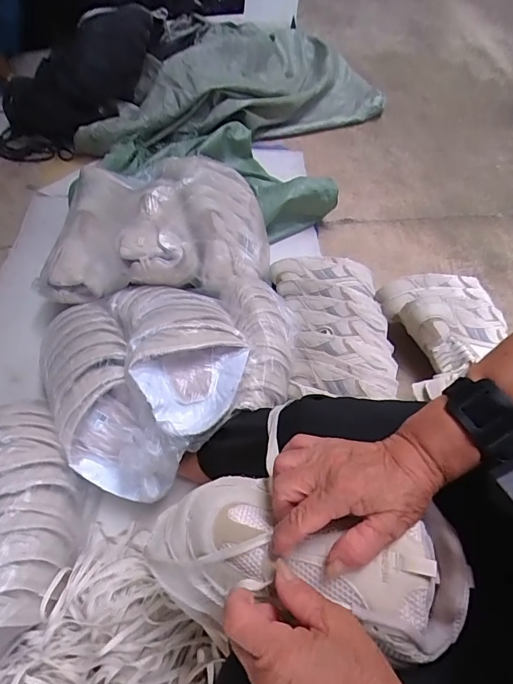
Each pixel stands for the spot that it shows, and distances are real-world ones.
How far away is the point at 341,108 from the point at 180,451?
5.161 feet

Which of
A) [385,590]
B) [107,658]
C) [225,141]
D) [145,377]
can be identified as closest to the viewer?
[385,590]

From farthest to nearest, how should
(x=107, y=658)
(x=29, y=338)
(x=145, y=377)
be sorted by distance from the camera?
(x=29, y=338) > (x=145, y=377) > (x=107, y=658)

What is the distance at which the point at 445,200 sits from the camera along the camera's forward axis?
1.371m

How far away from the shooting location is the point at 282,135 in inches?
59.81

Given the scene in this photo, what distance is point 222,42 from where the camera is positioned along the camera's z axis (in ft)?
5.196

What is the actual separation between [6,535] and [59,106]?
128.2 centimetres

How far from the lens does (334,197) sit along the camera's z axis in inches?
44.87

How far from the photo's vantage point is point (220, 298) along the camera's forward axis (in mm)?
873

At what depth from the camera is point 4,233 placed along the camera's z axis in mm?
1185

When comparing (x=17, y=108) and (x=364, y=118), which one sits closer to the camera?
(x=17, y=108)

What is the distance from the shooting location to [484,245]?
116.6cm

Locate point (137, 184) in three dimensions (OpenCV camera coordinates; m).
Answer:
(-0.291, -0.385, 1.089)

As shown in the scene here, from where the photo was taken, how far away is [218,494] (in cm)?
37.7

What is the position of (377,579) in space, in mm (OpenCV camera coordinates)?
(84, 164, 308)

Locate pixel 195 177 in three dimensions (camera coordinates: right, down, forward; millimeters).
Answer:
(-135, -364, 990)

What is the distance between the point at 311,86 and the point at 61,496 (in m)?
1.641

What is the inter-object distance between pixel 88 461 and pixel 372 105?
167.2 cm

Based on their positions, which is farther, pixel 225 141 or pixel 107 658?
pixel 225 141

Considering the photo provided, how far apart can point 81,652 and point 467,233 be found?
119.6 centimetres

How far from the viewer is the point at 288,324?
846mm

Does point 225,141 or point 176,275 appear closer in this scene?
point 176,275

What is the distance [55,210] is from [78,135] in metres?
0.307
